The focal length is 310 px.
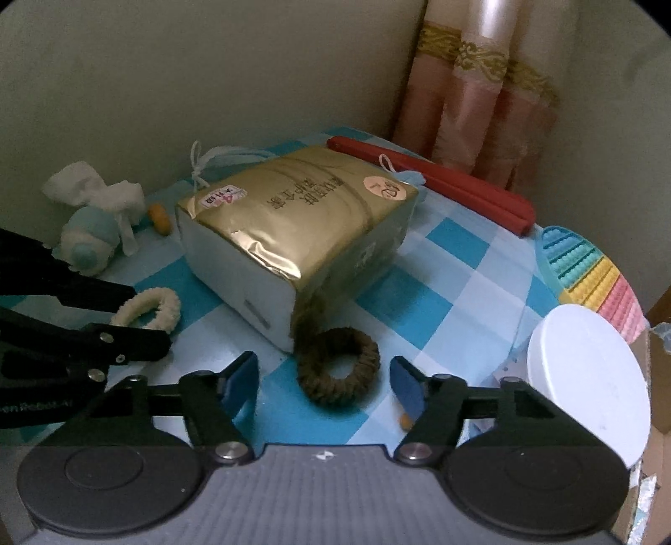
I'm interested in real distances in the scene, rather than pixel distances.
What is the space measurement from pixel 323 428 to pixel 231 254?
9.5cm

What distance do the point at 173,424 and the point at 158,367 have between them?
33 mm

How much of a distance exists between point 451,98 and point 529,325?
36.1 centimetres

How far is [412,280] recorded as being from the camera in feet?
0.735

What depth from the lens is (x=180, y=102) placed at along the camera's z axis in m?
0.223

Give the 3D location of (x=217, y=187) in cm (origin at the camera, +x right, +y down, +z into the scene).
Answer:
(-6.3, -5.8, 16.5)

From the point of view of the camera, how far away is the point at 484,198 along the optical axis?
1.024ft

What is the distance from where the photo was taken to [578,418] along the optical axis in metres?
0.086

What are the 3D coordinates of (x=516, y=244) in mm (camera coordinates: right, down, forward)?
(204, -47, 291)

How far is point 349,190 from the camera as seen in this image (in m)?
0.179

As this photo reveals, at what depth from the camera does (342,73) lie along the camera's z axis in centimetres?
35.4

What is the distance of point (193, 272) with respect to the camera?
0.187m

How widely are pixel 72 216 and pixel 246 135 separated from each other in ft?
0.694

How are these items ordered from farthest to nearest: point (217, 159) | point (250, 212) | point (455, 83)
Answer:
point (455, 83) > point (217, 159) > point (250, 212)

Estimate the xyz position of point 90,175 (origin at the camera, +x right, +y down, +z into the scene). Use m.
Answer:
(-0.185, -0.088, 0.180)

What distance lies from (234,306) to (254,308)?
0.021 metres

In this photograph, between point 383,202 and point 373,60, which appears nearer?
point 383,202

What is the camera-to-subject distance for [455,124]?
0.392m

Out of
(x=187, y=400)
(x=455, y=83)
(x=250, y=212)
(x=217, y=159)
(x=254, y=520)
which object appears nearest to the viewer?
(x=254, y=520)

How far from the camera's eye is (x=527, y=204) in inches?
12.02

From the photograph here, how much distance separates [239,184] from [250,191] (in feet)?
0.039

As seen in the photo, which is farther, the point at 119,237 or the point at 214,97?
the point at 214,97

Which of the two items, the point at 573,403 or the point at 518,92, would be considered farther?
the point at 518,92
